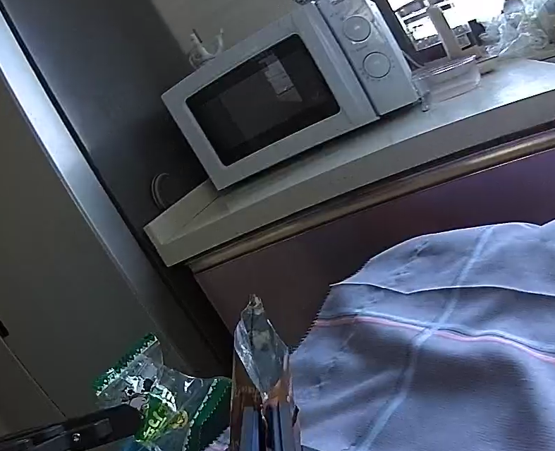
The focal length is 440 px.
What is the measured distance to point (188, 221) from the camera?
81.6 centimetres

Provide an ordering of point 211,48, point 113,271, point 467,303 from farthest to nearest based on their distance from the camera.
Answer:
1. point 211,48
2. point 113,271
3. point 467,303

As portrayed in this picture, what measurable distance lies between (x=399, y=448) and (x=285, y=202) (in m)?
0.458

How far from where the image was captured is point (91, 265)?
0.688m

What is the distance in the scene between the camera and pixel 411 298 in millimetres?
335

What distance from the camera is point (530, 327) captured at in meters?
0.242

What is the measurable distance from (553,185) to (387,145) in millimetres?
238

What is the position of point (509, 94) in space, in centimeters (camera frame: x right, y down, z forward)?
(32.6, -20.0, 53.5)

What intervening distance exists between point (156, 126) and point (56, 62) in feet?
0.896

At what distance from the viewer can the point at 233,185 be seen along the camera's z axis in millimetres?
916

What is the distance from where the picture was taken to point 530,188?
1.692 ft

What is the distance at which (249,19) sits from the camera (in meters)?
1.086

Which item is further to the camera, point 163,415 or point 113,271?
point 113,271

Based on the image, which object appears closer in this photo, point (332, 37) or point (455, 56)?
point (332, 37)

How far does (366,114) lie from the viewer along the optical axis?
73.0 cm

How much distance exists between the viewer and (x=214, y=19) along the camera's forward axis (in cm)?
110.7

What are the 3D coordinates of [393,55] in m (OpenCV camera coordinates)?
(0.200, -0.305, 0.700)

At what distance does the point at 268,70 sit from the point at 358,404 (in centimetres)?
64.1

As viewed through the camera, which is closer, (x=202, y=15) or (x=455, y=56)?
(x=455, y=56)

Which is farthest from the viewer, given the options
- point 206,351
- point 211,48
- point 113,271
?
point 211,48

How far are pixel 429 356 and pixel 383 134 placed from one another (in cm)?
45.1

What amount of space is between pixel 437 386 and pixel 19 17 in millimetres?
879

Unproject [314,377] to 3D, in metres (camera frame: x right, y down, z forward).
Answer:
(0.029, 0.115, 0.314)
